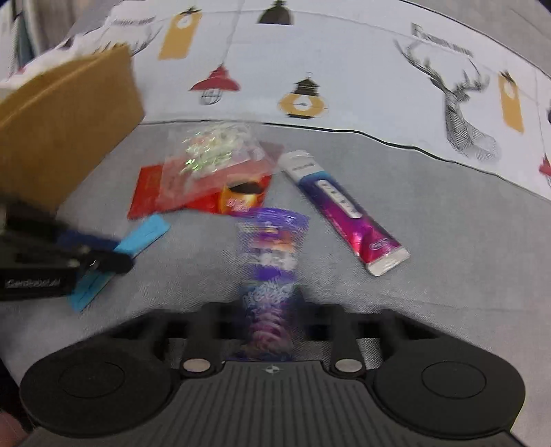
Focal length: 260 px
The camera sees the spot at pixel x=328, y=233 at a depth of 196 millimetres.
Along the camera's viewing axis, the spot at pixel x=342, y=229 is 191 millimetres out.
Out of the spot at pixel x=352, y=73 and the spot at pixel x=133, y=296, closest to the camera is the spot at pixel x=133, y=296.
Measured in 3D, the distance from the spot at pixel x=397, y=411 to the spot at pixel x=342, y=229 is 159 millimetres.
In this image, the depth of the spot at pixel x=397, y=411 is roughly 39 millimetres.
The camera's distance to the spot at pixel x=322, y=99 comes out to 308 millimetres.
